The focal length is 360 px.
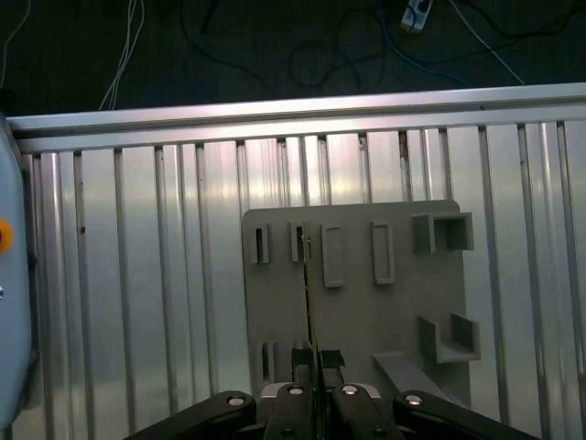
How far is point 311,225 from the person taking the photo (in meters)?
0.340

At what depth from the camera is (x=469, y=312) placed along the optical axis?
34.8cm

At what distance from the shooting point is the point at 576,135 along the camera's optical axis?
1.168 feet

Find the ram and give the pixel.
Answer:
(309, 302)

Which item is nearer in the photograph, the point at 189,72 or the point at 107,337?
the point at 107,337

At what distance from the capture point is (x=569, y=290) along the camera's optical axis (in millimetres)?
351

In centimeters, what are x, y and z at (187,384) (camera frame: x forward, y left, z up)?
(34.5, 10.0, -15.2)

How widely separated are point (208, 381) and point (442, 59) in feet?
4.072

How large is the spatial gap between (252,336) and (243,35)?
1112mm

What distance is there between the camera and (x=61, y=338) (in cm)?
34.5

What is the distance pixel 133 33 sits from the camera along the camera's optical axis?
1.181m

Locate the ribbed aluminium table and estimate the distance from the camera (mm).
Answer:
[137,274], 348 mm

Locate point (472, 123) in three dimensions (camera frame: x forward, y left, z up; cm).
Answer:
(35.6, -18.0, 10.1)

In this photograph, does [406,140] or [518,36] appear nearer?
[406,140]

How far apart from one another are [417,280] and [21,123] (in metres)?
0.410

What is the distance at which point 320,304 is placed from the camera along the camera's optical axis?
340 millimetres

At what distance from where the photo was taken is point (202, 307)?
1.138 feet

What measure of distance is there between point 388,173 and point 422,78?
99.6cm
